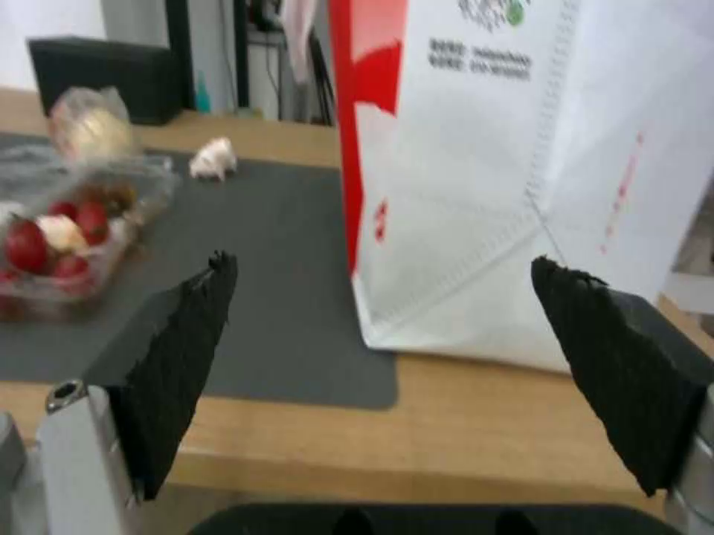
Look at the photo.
The spot at (x=78, y=432) is at a depth of 61 mm.
In camera coordinates, the spot at (x=537, y=388) has a depth of 273 mm.
Looking at the spot at (x=249, y=366) and the spot at (x=293, y=171), what sits nearer the lens is the spot at (x=249, y=366).
The spot at (x=63, y=105) appears at a camera distance of 476 mm.
